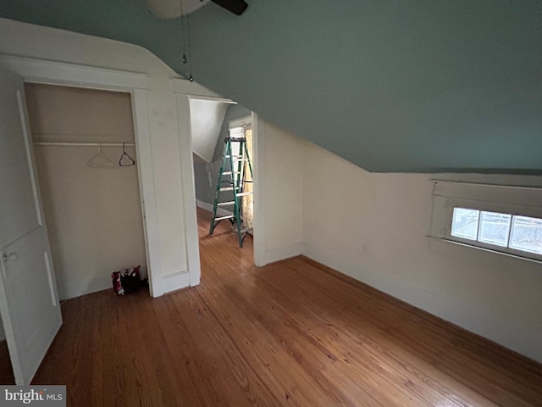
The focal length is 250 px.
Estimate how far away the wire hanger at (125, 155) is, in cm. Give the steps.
Edges: (122, 143), (134, 165)
Actual size ≈ 27.1 cm
Size in the image = √((134 - 122)² + (165 - 143)²) = 25 px
Distance = focal length × actual size / size in the image = 250 × 27.1 / 25 = 271.0 cm
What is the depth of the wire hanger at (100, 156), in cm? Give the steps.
Edges: (88, 164), (114, 164)
Actual size ≈ 27.7 cm
Size in the image = 114 - 88 = 26 px
Distance = focal length × actual size / size in the image = 250 × 27.7 / 26 = 266.3 cm
